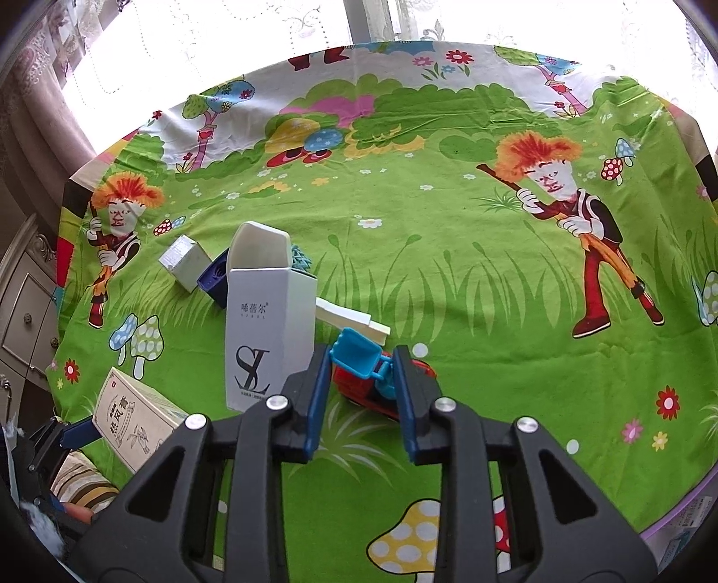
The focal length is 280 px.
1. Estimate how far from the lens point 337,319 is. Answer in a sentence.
From where the picture was taken, point 337,319 is about 17.1 centimetres away.
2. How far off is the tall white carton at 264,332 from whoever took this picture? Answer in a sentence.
The camera is separated from the tall white carton at 264,332 by 13.3 centimetres.
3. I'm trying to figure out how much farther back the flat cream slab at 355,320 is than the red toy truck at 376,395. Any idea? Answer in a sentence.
The camera's distance to the flat cream slab at 355,320 is greater than its distance to the red toy truck at 376,395 by 3.7 centimetres.
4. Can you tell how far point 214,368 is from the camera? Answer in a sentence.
The camera is separated from point 214,368 by 18.4 centimetres.
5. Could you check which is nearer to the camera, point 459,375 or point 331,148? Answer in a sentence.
Between point 459,375 and point 331,148, the one closer to the camera is point 459,375.
